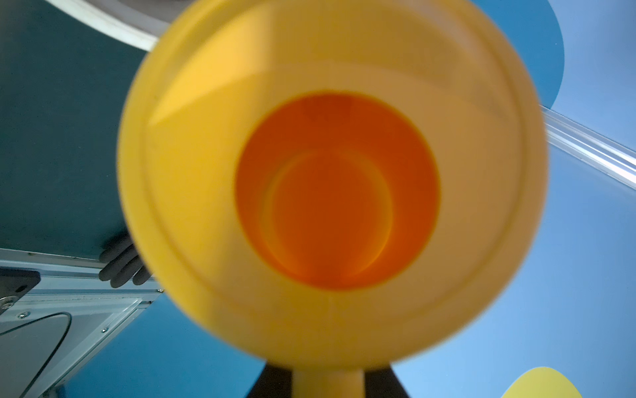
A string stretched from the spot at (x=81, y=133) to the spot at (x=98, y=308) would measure 0.309 meters.
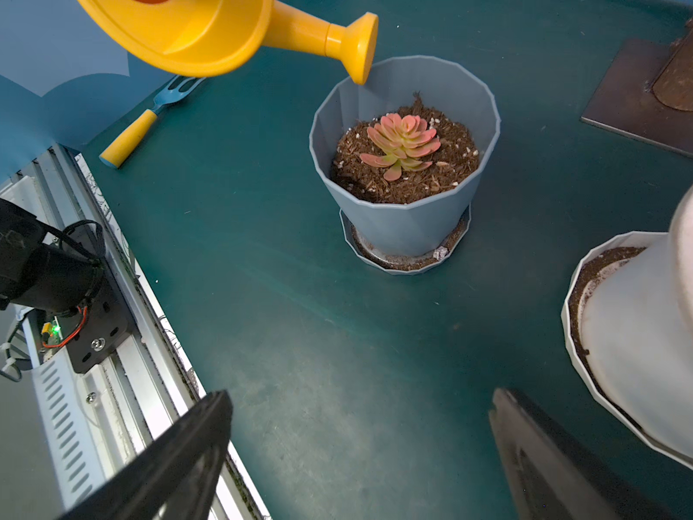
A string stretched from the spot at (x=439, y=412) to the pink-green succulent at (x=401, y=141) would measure 0.218 meters.
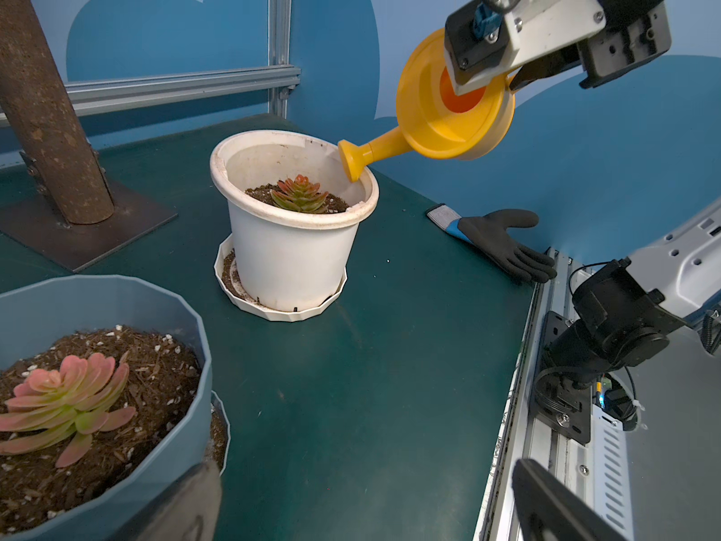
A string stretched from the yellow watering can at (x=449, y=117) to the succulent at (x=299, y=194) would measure 0.158 meters.
